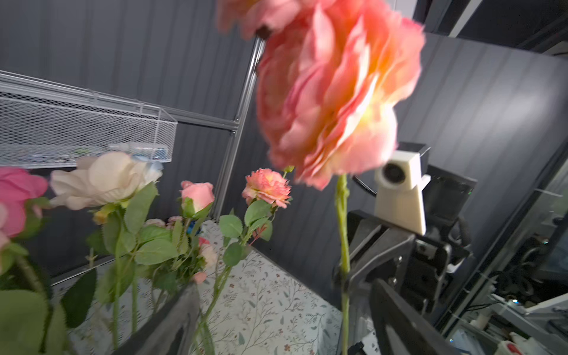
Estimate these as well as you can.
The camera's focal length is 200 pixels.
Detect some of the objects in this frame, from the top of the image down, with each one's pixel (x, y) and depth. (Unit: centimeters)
1. white artificial rose: [111, 177]; 21.4 cm
2. white artificial rose: [207, 251]; 72.0 cm

